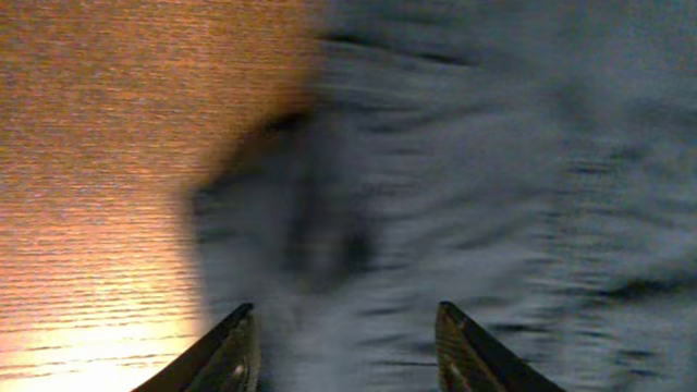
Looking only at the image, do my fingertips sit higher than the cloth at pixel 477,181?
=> no
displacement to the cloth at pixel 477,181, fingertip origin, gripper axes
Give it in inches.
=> right by 2.1in, up by 0.6in and forward by 2.4in
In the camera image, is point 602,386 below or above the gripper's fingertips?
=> below
